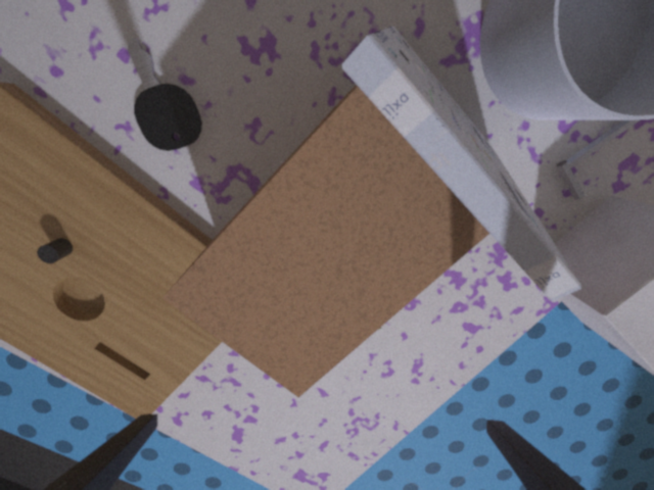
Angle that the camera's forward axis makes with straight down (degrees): 20
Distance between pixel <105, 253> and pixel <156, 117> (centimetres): 7.1
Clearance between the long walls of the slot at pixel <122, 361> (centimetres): 0.6
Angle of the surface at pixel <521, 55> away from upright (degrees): 0
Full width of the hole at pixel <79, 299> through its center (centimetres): 2.6
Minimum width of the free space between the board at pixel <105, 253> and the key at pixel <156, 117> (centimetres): 2.0
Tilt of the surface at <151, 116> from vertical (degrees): 90
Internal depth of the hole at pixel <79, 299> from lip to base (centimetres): 0.8
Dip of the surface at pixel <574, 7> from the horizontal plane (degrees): 0
